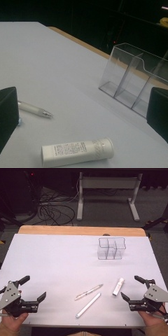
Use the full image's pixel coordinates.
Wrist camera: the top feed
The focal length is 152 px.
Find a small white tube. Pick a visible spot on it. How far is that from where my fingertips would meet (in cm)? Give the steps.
Where the fingertips would meet: at (78, 95), depth ≈ 11.2 cm
Small white tube: at (77, 151), depth ≈ 17.9 cm
Forward = object depth - fingertip depth = 17.9 - 11.2 = 6.7 cm
Right of the fingertips ≈ 0.4 cm
Down from the fingertips ≈ 7.1 cm
Straight-line distance = √(forward² + right² + down²) = √(6.7² + 0.4² + 7.1²) = 9.8 cm
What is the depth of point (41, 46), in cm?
47.8
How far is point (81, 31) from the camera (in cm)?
175.2
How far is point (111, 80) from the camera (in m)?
0.317
